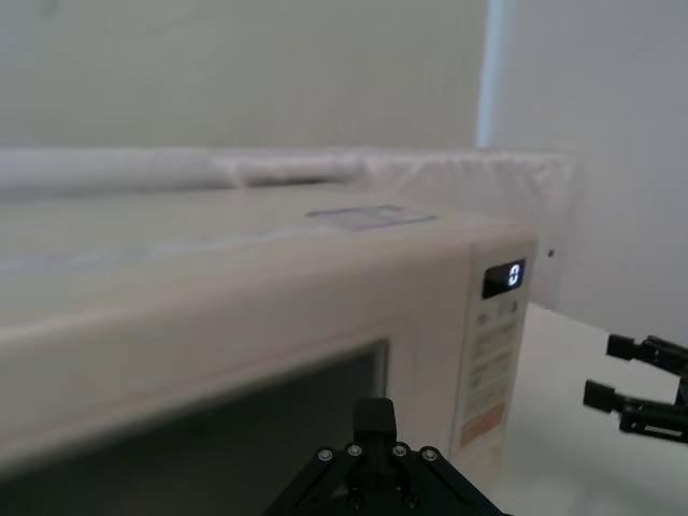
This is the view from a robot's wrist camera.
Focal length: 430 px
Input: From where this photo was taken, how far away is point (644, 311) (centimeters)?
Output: 80.3 cm
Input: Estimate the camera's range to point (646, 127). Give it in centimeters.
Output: 74.7 cm
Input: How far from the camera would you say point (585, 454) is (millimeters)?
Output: 446 mm
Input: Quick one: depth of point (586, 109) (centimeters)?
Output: 81.3 cm
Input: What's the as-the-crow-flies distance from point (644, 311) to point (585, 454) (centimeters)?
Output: 48.7 cm
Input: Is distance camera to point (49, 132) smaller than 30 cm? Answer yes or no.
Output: No
